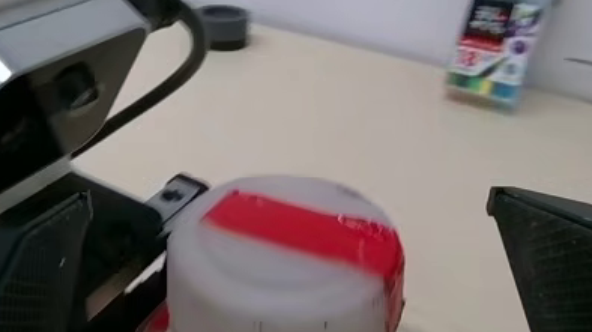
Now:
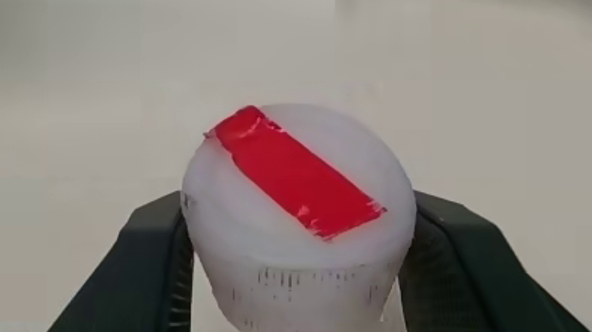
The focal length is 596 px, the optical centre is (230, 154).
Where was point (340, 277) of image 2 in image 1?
moved
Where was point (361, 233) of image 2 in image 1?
moved
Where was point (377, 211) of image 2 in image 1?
moved
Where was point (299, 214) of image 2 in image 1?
moved
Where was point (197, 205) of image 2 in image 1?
moved
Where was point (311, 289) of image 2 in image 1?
moved
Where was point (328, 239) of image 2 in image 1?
moved
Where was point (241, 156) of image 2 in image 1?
moved
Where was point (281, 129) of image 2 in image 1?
moved
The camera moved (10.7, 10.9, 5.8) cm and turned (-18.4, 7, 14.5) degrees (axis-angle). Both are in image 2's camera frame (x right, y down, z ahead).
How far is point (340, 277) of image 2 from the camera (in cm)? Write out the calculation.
Match in image 1: it moved, so can't triangulate
Depth ≈ 7.5 cm
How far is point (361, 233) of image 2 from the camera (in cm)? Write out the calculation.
Match in image 1: it moved, so can't triangulate
Depth ≈ 7.6 cm
